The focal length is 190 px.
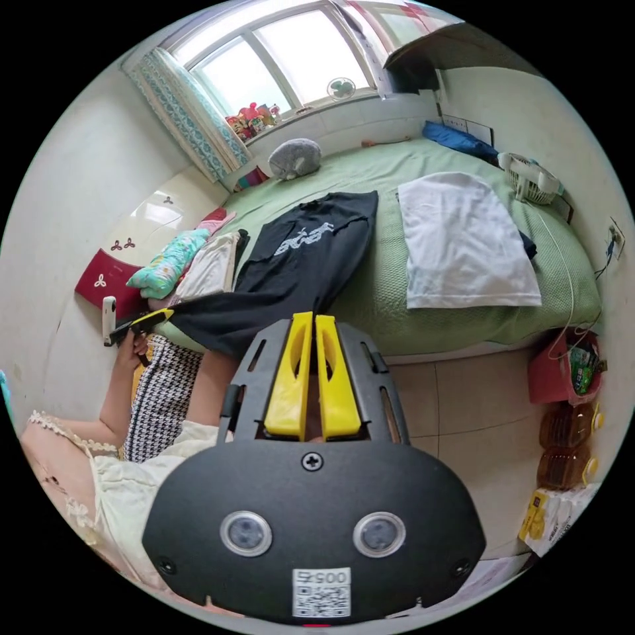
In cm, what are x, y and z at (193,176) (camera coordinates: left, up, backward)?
(127.1, 149.3, -130.1)

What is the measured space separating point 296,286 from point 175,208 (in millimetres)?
1620

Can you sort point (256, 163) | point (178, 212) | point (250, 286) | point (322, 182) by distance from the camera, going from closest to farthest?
point (250, 286), point (322, 182), point (178, 212), point (256, 163)

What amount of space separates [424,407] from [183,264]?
1.443m

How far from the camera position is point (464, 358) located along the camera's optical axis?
0.665 m

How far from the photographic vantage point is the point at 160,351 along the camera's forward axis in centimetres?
78.2

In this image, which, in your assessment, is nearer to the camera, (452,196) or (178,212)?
(452,196)

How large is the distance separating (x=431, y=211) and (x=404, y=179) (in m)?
0.463

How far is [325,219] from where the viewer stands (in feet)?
2.167

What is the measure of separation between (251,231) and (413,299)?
0.902m

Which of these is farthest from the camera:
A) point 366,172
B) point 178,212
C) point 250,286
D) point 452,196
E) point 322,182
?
point 178,212

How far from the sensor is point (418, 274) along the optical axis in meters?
0.342

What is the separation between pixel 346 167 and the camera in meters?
0.971

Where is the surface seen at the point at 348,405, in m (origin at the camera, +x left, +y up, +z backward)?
(-0.013, -0.033, -0.067)

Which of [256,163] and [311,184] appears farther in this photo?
[256,163]

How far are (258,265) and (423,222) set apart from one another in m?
0.589

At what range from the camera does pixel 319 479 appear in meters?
0.041

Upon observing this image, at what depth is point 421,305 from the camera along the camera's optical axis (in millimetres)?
335

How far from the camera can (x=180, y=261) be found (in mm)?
878

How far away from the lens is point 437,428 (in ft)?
1.926

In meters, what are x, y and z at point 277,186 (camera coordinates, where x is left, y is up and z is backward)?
(0.321, 1.121, -1.288)

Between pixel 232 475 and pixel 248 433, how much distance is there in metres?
0.017

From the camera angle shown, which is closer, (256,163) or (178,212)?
(178,212)
